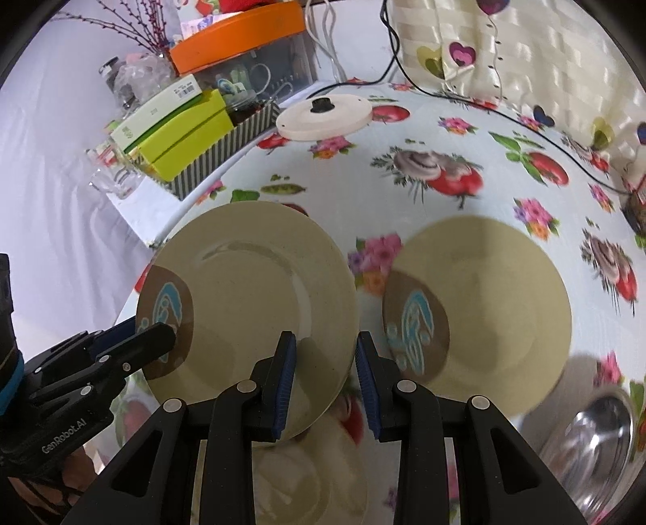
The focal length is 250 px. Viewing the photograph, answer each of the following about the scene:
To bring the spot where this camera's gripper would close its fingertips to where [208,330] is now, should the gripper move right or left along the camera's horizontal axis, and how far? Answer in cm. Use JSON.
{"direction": "left", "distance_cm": 7.4}

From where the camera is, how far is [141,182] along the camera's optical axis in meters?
0.412

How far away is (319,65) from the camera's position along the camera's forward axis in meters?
0.405

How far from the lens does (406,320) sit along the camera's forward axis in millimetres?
146

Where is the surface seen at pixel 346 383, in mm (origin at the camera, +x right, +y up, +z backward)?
(15, -71, -151)

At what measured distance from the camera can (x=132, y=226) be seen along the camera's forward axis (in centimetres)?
32.6

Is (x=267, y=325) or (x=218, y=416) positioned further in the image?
(x=267, y=325)

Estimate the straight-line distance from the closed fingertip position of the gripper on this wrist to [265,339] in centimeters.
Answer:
3.4

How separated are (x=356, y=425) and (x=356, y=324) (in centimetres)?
7.3

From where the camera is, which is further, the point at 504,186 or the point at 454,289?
the point at 504,186

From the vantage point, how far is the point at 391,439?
0.212 ft

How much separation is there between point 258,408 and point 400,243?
162mm

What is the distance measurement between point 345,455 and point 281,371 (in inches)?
3.23

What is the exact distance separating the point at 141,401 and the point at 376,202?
30.3 cm

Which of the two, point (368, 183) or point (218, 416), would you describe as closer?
point (218, 416)

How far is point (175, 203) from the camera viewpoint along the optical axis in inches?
12.26

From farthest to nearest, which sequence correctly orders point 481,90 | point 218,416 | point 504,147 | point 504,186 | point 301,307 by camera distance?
point 481,90, point 504,147, point 504,186, point 301,307, point 218,416

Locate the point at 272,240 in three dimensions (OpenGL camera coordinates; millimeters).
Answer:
(-30, 20, -144)

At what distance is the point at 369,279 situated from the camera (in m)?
0.183

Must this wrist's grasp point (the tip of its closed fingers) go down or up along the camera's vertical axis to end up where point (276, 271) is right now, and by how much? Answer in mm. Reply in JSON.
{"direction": "up", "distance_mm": 38}

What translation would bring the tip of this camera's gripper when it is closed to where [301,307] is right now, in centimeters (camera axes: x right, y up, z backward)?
(-1.2, 1.8, -0.5)

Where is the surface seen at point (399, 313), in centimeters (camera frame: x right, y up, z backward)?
(4.8, -2.4, -14.8)

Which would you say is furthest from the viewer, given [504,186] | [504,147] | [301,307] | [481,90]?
[481,90]

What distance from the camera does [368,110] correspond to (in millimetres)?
290

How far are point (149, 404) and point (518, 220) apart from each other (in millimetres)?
389

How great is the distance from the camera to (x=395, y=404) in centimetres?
7.0

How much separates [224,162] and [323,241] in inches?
11.46
